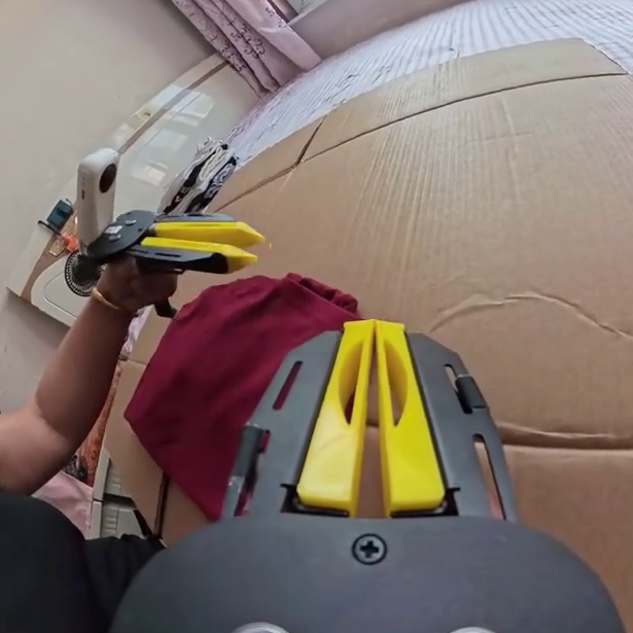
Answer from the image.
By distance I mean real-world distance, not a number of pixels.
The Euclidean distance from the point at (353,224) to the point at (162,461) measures 25.5 inches.
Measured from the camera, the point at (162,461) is 21.8 inches away.
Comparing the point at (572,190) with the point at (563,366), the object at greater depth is the point at (572,190).
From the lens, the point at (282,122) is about 65.9 inches away.
